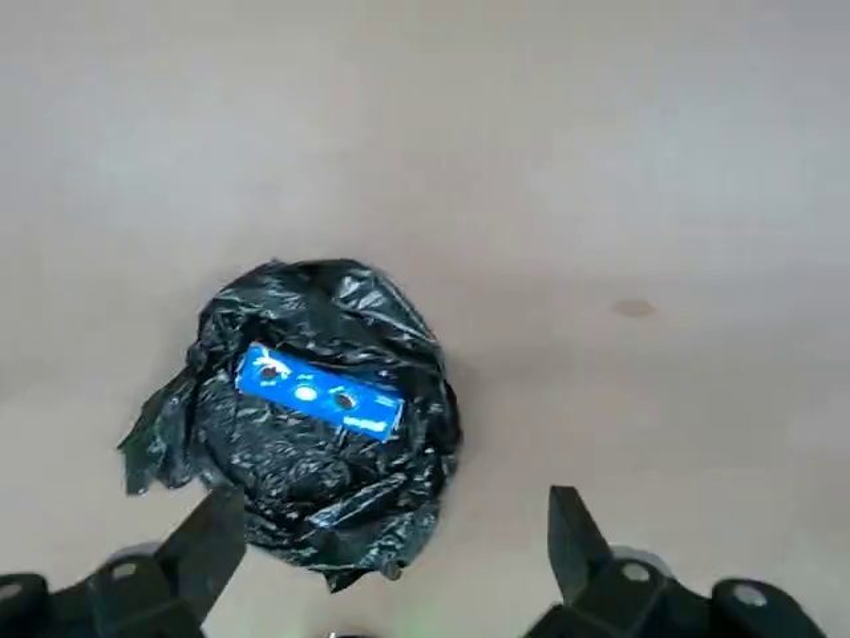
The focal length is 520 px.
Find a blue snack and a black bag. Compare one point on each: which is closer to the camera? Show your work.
Blue snack: at (319, 392), depth ≈ 56.0 cm
Black bag: at (334, 472), depth ≈ 63.9 cm
Comparison: 56.0 < 63.9
Closer: blue snack
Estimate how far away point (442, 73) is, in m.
0.565
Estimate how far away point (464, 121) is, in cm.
57.7
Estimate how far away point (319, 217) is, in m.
0.584
